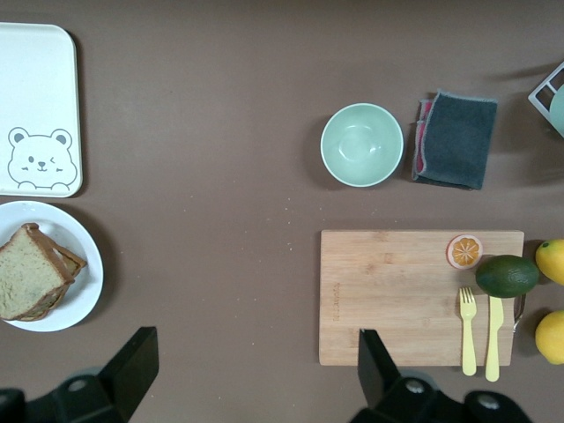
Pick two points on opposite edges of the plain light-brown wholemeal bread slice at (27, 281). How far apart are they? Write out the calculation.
True size ~ 11.0 cm
Edge pixels: (5, 244), (40, 303)
Apparent size = sqrt((40 - 5)**2 + (303 - 244)**2) = 69 px
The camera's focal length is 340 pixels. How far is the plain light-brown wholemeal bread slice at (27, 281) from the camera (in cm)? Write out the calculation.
Distance = focal length * true size / apparent size = 340 * 11.0 / 69 = 54.2 cm
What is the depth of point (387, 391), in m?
0.107
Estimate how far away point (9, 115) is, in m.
0.553
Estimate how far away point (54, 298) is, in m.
0.563
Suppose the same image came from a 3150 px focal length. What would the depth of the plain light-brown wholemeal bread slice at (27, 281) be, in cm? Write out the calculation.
Distance = focal length * true size / apparent size = 3150 * 11.0 / 69 = 502.2 cm
